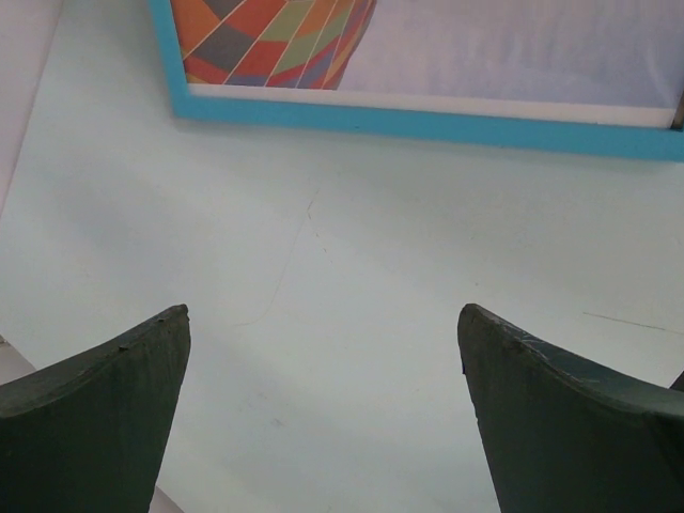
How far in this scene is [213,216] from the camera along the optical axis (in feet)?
1.519

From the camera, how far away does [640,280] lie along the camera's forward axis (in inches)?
13.06

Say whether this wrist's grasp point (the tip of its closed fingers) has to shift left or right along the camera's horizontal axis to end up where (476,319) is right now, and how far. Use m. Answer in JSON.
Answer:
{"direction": "right", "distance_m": 0.045}

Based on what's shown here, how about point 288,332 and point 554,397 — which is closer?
point 554,397

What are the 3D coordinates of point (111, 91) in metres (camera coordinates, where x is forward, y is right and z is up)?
(0.500, -0.256, 0.183)

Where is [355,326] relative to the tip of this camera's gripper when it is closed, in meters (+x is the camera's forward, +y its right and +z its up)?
(0.267, 0.018, -0.044)

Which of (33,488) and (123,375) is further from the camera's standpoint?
(123,375)

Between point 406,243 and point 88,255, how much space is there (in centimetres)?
38.3

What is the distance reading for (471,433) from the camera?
1.261ft

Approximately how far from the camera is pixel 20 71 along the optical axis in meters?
0.519

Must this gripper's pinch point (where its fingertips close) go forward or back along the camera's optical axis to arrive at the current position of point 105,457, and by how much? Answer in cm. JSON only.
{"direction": "back", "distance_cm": 5.9}

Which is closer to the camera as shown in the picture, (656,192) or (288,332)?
(656,192)

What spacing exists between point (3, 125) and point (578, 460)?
26.19 inches

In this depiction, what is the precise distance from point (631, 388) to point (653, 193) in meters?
0.302

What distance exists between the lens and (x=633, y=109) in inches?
12.71

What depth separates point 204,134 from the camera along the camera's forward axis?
45.8cm

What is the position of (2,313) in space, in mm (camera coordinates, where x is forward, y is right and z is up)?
(602, -460, -77)

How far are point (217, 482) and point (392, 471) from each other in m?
0.202

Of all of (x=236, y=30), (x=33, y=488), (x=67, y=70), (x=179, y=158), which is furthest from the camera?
(x=67, y=70)

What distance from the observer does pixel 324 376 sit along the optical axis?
0.431 metres

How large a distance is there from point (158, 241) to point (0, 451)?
1.504 ft

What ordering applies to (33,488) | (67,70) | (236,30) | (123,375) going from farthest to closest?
(67,70) → (236,30) → (123,375) → (33,488)

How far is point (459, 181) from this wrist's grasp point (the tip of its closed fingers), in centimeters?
25.6

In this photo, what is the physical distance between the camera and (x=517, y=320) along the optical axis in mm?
364

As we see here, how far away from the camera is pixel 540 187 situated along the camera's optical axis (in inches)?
13.76

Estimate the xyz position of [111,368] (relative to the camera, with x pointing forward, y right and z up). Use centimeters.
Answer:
(9.3, -4.8, -2.3)

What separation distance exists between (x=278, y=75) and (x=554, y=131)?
237 millimetres
